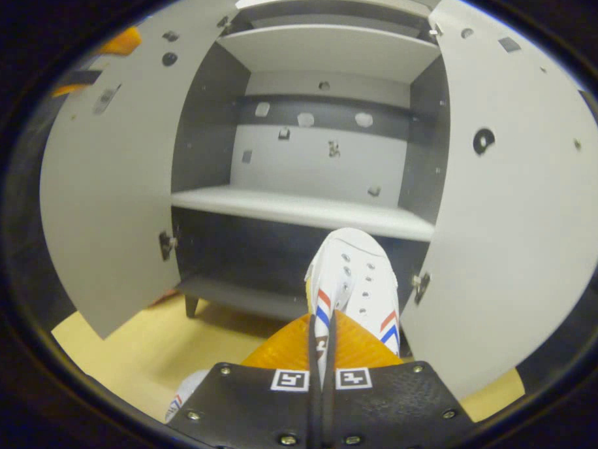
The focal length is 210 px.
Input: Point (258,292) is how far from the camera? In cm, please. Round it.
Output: The camera sees point (258,292) at a depth of 38 cm.
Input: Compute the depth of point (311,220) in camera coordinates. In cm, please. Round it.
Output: The z-distance from the camera to point (311,220) is 32 cm.
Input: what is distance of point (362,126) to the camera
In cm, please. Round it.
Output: The scene depth at point (362,126) is 50 cm.
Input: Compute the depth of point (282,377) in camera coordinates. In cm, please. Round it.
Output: Point (282,377) sits 6 cm from the camera.
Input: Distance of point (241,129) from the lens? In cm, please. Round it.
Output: Point (241,129) appears at a camera distance of 56 cm.
